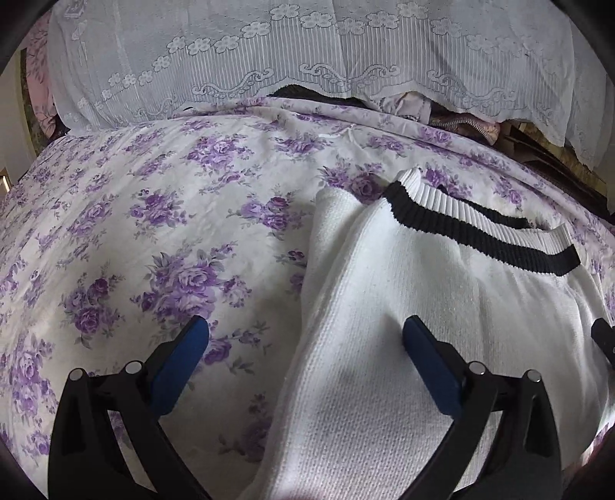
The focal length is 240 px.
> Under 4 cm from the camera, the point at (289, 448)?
No.
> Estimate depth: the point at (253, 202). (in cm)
About 18.7 cm.
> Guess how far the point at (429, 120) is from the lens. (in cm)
About 32.7 cm.
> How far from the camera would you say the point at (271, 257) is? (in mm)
About 152 mm.
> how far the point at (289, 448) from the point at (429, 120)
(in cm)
About 46.1 cm.
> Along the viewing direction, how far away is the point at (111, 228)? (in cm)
About 15.1 cm.
